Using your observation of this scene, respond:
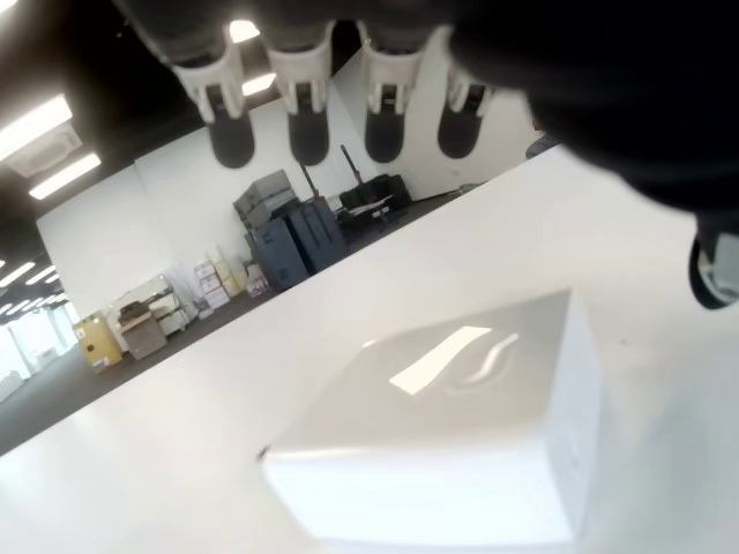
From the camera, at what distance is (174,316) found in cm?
554.9

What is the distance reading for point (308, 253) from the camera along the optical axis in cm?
491.1
